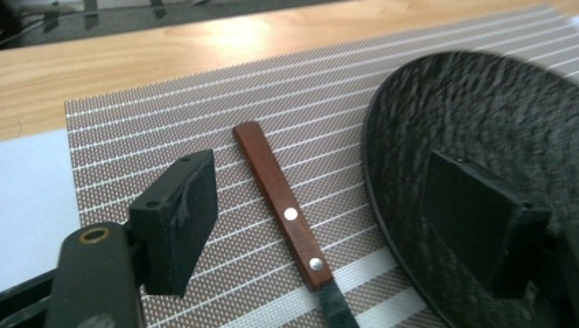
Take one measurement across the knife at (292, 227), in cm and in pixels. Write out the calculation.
True size ≈ 1.2 cm
Opposite edges: (283, 232), (305, 221)
Apparent size = √((305 - 283)² + (232 - 221)²) = 25 px
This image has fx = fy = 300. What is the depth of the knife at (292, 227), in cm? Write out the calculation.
Distance from the camera = focal length × true size / apparent size = 300 × 1.2 / 25 = 14.4 cm
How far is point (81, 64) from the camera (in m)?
0.21
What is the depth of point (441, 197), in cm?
9.5
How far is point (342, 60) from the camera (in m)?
0.23
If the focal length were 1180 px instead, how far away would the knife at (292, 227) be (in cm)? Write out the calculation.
Distance from the camera = focal length × true size / apparent size = 1180 × 1.2 / 25 = 56.6 cm
